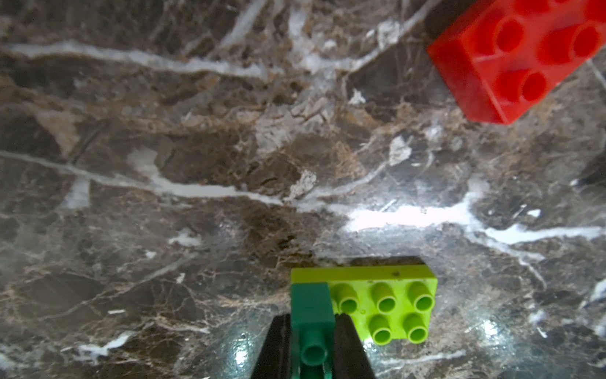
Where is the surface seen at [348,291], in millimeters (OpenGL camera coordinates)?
(19, -39, -101)

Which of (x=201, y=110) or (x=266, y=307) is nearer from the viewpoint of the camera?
(x=201, y=110)

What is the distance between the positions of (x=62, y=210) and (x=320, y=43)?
4.49 inches

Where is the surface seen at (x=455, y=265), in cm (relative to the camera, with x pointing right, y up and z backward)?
(7.3, -3.4, -11.5)

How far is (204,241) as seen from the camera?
105mm

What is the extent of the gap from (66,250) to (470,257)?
17.6 cm

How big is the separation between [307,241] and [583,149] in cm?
12.2

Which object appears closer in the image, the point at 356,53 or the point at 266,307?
the point at 356,53

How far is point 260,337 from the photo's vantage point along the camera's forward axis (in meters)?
0.123

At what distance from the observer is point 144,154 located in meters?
0.093

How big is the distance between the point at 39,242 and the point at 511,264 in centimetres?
20.8

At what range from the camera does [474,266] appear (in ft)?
0.378

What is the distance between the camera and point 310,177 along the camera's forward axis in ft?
0.322

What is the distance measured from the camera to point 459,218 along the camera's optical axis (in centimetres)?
10.7

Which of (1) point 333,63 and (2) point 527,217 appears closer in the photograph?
(1) point 333,63

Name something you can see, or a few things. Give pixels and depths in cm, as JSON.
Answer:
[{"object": "dark-green brick", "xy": [312, 307], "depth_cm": 9.0}, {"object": "lime-green brick", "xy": [384, 301], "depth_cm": 10.4}]

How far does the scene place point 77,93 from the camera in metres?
0.086

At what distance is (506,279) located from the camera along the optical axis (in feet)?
0.389
